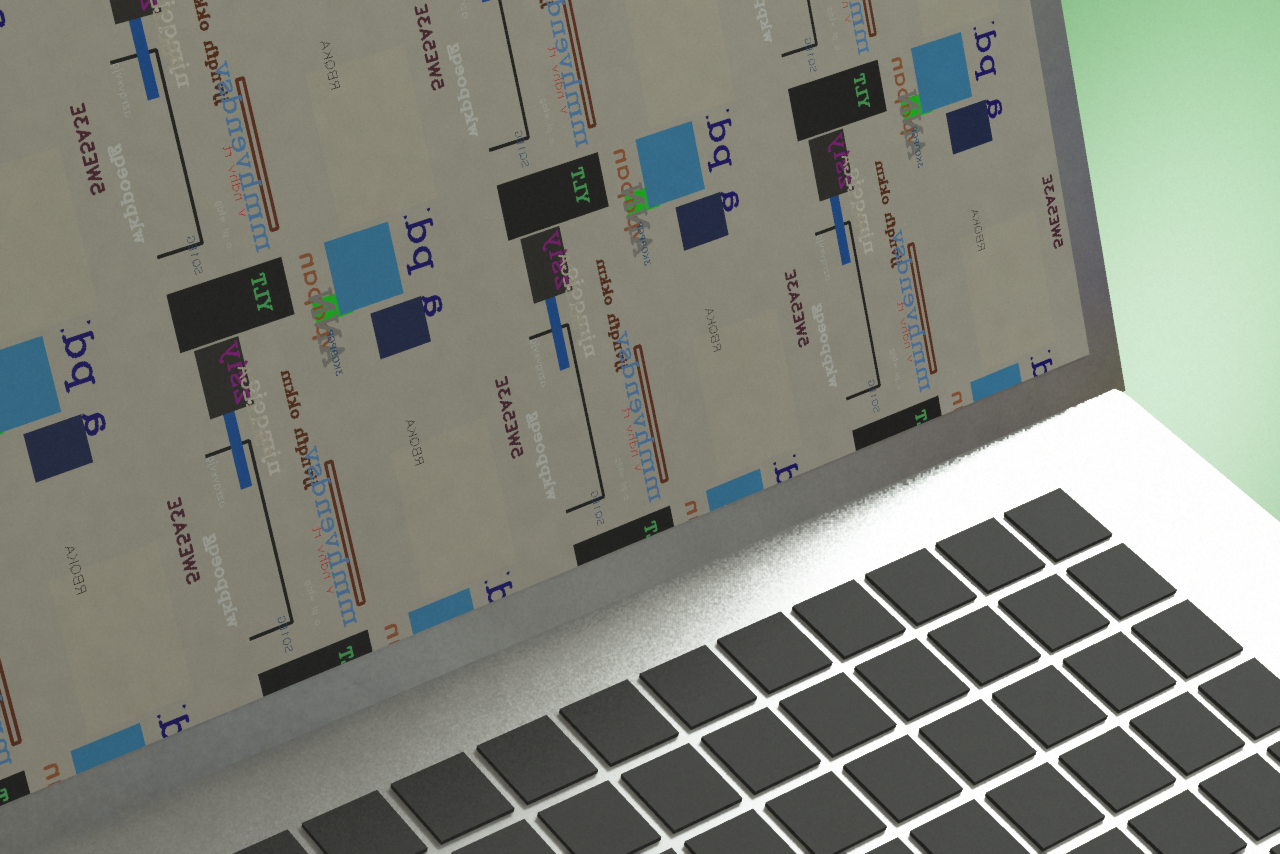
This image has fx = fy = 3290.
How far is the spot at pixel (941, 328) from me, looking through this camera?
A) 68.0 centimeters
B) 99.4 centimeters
A
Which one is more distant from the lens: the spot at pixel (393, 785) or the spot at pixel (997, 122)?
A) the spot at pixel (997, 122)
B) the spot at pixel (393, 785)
A
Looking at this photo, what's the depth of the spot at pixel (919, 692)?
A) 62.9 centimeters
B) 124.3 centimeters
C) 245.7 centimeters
A
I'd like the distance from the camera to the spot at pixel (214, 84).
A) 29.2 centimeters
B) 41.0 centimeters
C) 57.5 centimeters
C
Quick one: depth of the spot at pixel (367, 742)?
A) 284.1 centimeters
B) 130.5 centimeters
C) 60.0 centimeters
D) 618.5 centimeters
C
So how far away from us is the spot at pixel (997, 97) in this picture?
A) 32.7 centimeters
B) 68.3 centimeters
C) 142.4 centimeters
B
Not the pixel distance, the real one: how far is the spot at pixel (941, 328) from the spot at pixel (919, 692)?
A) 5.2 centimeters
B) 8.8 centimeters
B
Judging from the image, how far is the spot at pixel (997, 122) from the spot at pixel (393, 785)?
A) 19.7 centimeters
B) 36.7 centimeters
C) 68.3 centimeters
A
